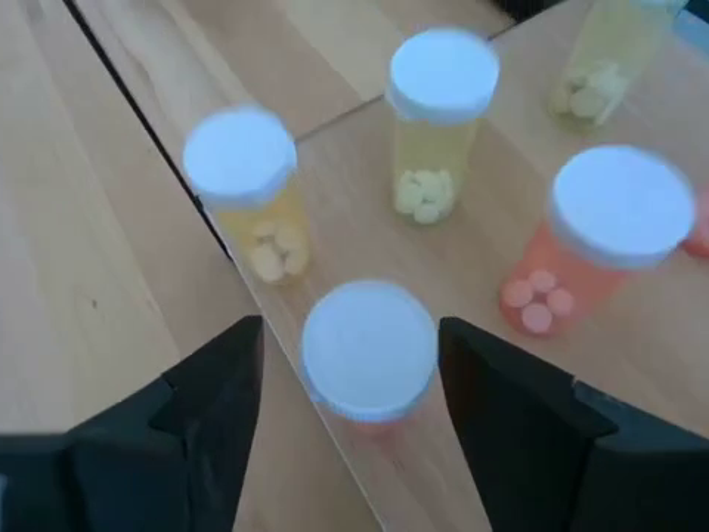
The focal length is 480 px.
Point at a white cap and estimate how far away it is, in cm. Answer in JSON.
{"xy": [371, 334], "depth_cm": 8.9}
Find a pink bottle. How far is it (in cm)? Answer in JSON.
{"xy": [616, 223], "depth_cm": 9.3}
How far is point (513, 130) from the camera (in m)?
0.18
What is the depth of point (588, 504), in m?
0.06
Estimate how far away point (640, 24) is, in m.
0.14
